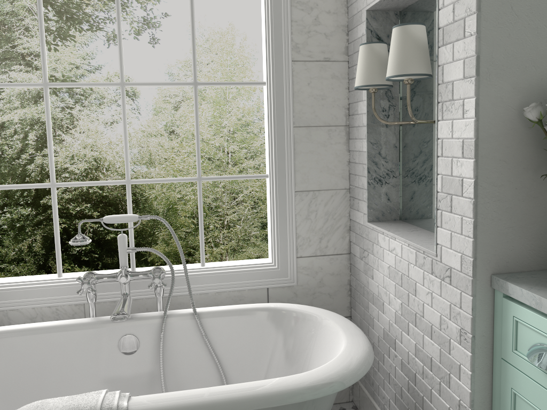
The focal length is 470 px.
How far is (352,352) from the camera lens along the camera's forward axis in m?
1.90

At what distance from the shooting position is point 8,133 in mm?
7073

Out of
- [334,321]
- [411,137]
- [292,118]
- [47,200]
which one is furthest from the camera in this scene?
[47,200]

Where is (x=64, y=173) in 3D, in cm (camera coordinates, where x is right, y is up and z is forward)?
(-321, 17, 727)

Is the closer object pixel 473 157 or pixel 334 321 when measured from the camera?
pixel 473 157

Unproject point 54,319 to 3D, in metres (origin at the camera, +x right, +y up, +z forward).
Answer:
(-1.17, -0.72, 2.53)

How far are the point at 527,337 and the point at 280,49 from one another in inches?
72.1

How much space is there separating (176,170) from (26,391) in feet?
18.1

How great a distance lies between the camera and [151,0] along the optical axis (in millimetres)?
7262

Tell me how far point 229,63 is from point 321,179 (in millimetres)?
5296

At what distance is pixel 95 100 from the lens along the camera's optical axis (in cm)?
725

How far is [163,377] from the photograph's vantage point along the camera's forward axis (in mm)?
2286

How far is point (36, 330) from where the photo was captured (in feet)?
7.36

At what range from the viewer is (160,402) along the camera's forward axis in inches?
62.1

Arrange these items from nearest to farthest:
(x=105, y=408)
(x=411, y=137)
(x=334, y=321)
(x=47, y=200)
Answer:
(x=105, y=408) → (x=334, y=321) → (x=411, y=137) → (x=47, y=200)

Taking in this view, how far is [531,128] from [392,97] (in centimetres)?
95

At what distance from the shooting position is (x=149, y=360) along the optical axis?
7.63 ft

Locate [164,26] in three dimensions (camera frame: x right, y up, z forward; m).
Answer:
(-1.69, 2.46, 7.33)

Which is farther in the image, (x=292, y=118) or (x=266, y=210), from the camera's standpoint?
(x=266, y=210)

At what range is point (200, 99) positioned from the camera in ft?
24.7

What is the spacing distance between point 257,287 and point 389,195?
906mm

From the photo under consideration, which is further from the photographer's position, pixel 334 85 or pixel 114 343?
pixel 334 85

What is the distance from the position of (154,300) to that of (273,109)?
1.25 meters
